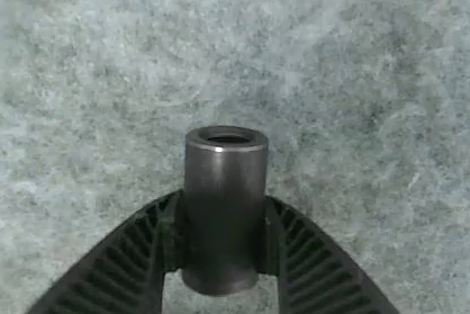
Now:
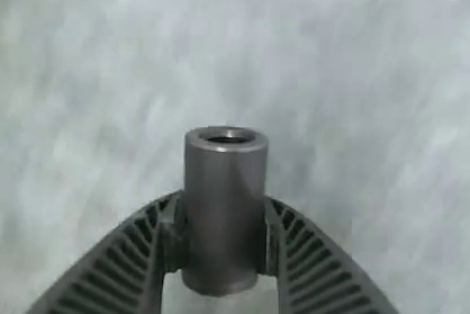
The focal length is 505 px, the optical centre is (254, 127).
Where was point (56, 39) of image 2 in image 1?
out of view
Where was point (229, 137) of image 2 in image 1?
on the gripper
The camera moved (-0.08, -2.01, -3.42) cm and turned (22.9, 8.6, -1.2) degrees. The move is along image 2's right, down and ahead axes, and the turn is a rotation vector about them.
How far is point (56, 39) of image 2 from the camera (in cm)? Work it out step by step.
In image 1: out of view, so can't triangulate
Depth by eye ≈ 17.9 cm
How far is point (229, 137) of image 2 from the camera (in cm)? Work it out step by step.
In image 1: it moves with the camera, so can't triangulate
Depth by eye ≈ 12.3 cm
